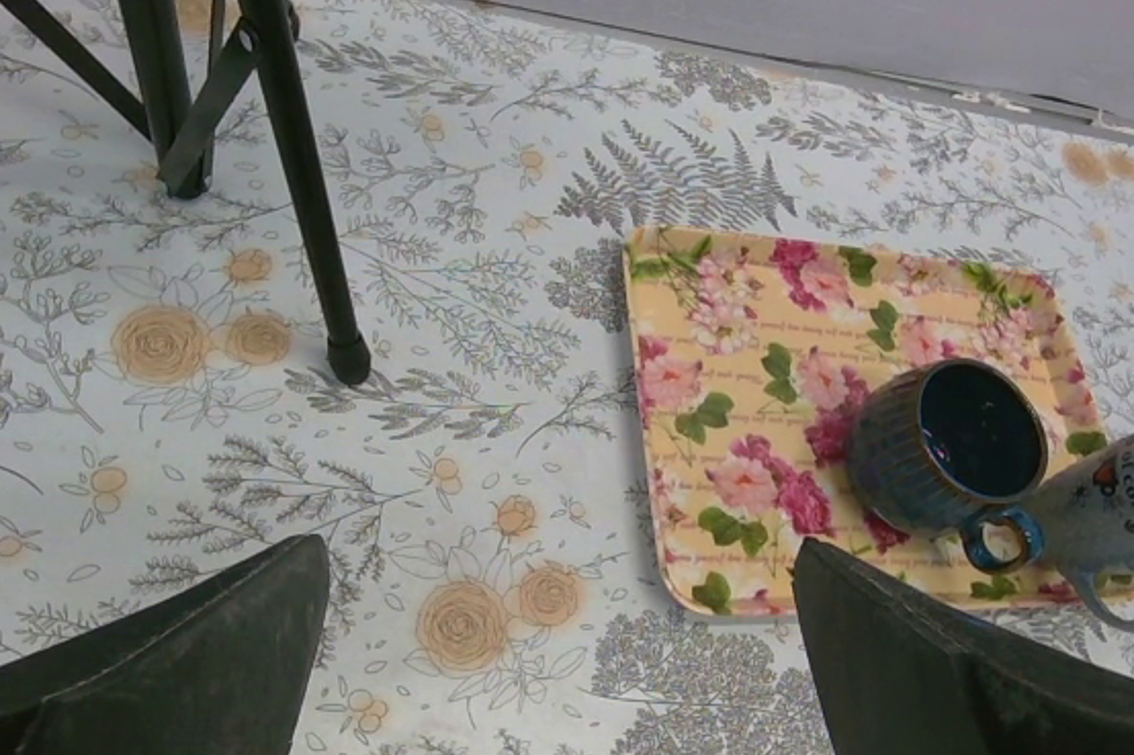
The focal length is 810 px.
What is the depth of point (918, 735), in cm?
9.9
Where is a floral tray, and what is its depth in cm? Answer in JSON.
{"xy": [764, 336], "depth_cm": 44.4}
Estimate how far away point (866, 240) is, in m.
0.50
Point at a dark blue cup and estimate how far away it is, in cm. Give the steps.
Location: (946, 483)
Endpoints: (862, 407), (1033, 490)
Size in pixels = √((1033 − 862)² + (490 − 407)²) = 190 px
Actual size ≈ 8.7 cm
Distance from the camera = focal length × actual size / size in pixels = 810 × 8.7 / 190 = 37.1 cm
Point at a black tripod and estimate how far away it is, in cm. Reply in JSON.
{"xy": [183, 162], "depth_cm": 33.0}
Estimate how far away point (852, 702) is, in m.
0.12
